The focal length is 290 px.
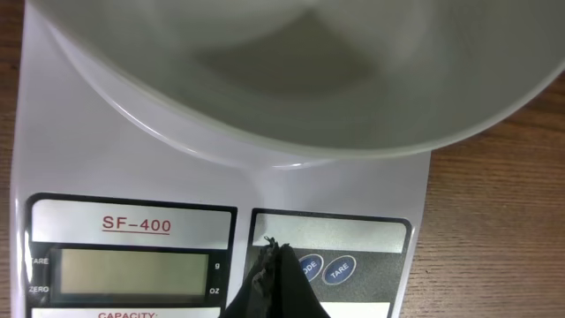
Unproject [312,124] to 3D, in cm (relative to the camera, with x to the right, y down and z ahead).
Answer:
(0.9, -1.1, 8.8)

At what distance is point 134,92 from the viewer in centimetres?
9.0

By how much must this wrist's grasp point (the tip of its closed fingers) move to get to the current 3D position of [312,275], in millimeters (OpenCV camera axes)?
(13, 14, 22)

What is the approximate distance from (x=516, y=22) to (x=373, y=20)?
40 millimetres

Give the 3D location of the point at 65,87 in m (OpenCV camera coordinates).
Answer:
(-0.070, -0.023, 0.091)

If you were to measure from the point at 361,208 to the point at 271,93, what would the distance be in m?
0.059

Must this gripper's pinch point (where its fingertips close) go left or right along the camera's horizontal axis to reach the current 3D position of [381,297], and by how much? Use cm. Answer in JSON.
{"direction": "right", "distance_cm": 4.4}

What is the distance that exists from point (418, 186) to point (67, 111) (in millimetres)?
133

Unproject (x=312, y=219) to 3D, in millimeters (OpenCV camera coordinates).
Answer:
(12, 24, 113)

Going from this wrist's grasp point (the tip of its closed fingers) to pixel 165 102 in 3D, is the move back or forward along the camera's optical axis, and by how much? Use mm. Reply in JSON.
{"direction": "back", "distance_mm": 51}

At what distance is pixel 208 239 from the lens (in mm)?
107

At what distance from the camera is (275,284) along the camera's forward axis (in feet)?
0.221

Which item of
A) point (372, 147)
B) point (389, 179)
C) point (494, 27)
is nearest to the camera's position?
point (372, 147)

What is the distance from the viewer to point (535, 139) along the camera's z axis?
0.525 feet

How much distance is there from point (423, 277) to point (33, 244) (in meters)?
0.170

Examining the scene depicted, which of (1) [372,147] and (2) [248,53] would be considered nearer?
(1) [372,147]

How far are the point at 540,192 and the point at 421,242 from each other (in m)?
0.080

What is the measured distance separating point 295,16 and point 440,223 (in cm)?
12.6

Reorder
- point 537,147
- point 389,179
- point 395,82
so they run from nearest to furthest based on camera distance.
1. point 395,82
2. point 389,179
3. point 537,147

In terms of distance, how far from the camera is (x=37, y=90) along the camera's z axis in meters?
0.090

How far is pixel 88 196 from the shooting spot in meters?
0.096

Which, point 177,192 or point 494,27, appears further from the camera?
point 177,192

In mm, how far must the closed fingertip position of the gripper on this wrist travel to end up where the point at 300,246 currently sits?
21

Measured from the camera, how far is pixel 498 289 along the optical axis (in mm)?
159

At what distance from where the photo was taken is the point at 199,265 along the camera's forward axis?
0.108 meters

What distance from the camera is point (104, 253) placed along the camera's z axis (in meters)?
0.101
